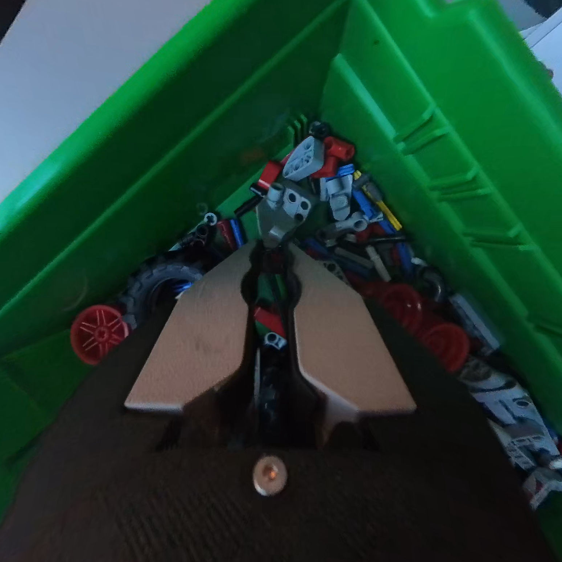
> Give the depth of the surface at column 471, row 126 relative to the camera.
0.084 metres.
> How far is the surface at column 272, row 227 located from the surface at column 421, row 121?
0.078 metres.
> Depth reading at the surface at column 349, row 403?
0.066 metres.
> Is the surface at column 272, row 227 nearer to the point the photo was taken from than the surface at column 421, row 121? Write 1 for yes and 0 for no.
0
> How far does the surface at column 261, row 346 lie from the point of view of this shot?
0.167 metres.
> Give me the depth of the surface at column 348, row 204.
0.156 metres.
